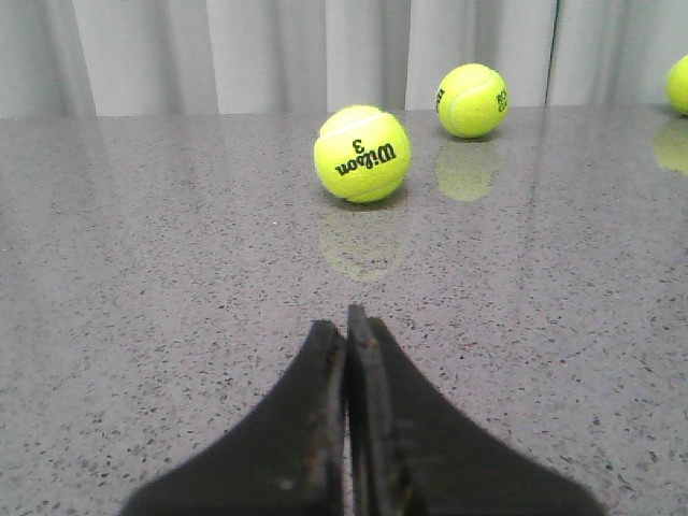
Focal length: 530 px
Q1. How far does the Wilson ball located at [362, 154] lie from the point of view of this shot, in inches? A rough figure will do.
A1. 14

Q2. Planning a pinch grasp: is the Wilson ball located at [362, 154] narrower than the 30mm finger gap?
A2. Nope

